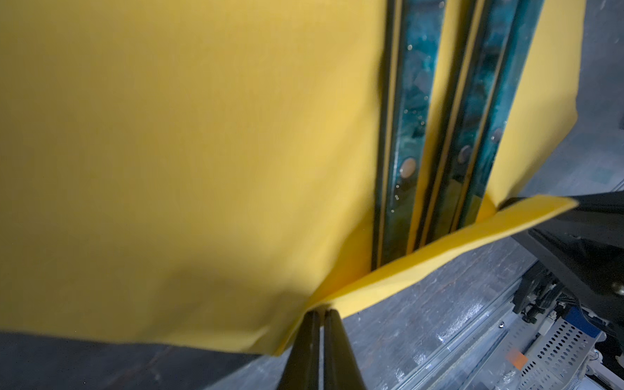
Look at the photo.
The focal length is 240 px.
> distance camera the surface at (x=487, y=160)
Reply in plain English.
Measured from the camera, the surface at (x=487, y=160) is 9.8 cm away.
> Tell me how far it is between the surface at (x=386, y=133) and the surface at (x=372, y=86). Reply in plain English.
The Euclidean distance from the surface at (x=386, y=133) to the surface at (x=372, y=86) measures 1.4 cm.
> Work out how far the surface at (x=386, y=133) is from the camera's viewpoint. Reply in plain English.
In camera coordinates, the surface at (x=386, y=133) has a depth of 7.0 cm.
